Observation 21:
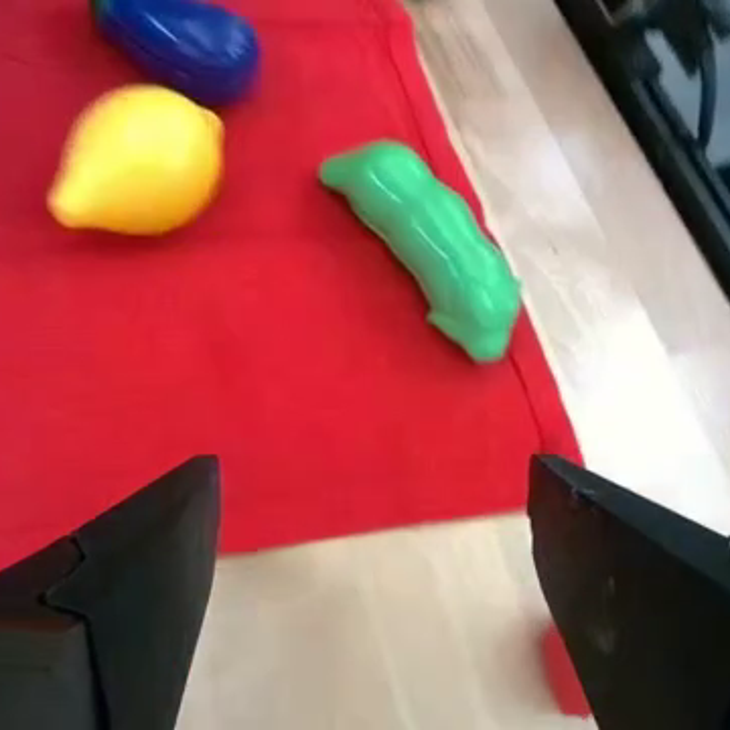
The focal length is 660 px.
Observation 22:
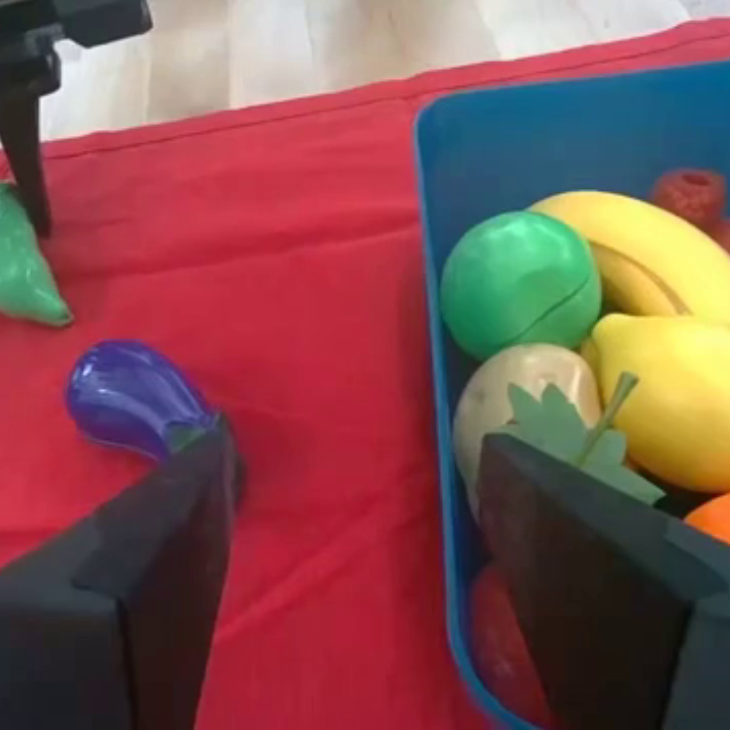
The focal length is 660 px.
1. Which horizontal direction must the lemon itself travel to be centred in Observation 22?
Left.
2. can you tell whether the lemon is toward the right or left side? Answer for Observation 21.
Left.
